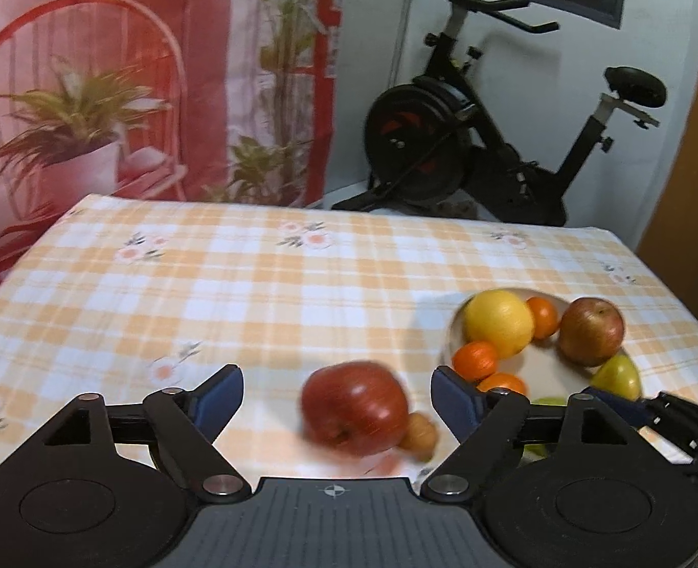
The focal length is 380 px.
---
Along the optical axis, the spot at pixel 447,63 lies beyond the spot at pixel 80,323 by 84 cm.
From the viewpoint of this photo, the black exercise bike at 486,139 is 116 cm away.
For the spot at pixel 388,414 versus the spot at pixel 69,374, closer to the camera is the spot at pixel 388,414.
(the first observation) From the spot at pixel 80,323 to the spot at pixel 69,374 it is 6 cm.
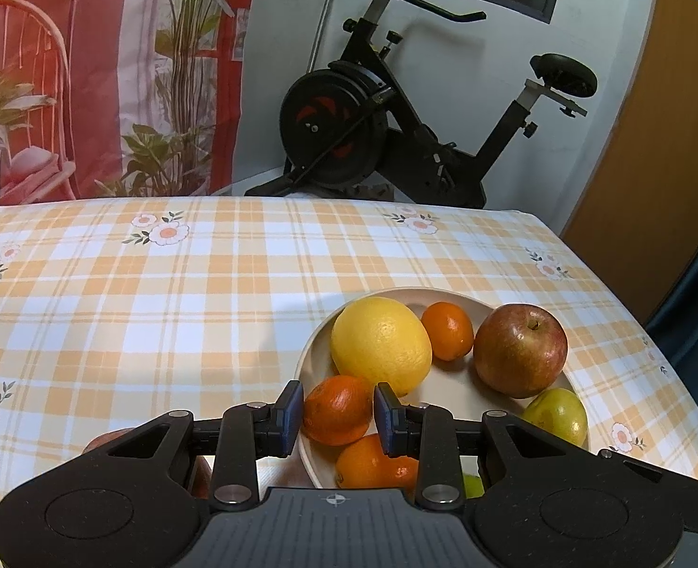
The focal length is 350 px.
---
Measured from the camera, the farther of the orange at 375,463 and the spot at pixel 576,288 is the spot at pixel 576,288.
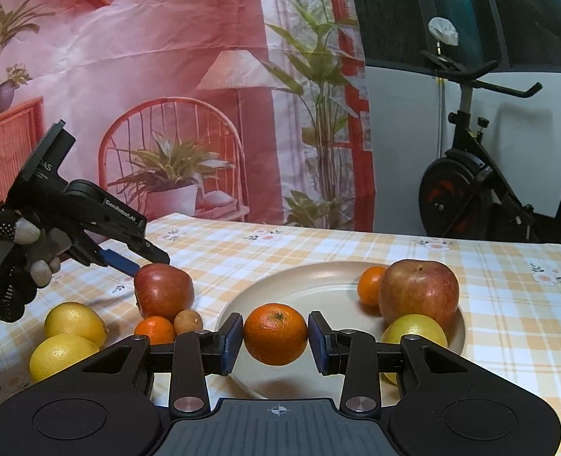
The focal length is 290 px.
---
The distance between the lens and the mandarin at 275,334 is 12 cm.
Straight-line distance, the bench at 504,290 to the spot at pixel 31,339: 54 cm.
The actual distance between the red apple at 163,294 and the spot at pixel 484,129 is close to 155 cm.
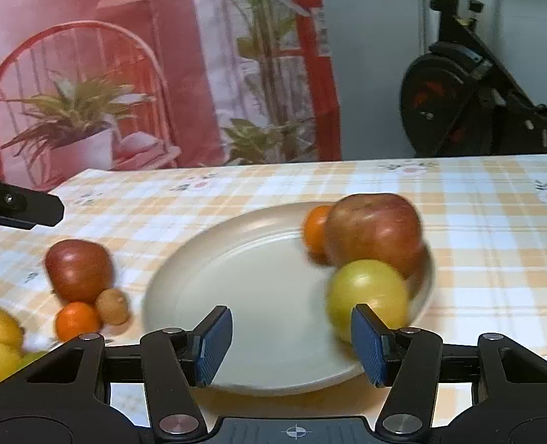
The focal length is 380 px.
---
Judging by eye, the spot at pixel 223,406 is 19 cm from the camera.
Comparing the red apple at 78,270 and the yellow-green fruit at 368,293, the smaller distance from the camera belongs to the yellow-green fruit.
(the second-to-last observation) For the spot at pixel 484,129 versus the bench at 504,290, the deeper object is the spot at pixel 484,129.
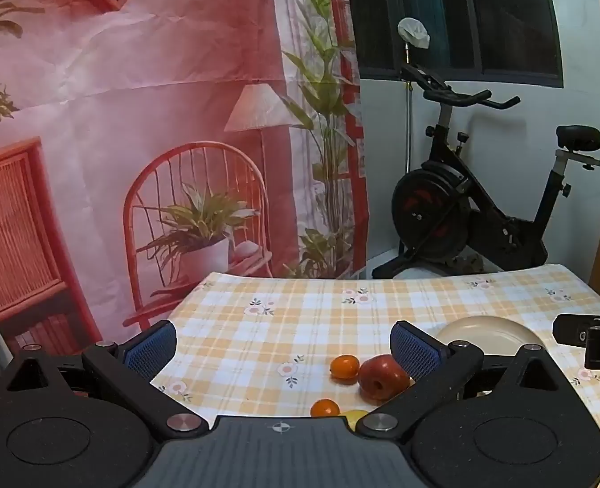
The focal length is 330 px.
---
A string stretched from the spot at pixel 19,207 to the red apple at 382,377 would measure 65 cm.
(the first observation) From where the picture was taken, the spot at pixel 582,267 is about 45 cm away.
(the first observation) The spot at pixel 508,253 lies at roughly 46 cm from the camera.
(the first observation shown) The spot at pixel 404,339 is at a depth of 32 cm.
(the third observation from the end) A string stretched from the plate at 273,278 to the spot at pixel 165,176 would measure 56 cm.
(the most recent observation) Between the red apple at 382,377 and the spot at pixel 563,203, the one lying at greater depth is the spot at pixel 563,203.
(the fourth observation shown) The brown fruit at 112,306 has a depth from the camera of 25 cm.
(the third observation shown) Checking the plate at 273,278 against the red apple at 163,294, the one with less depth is the red apple.
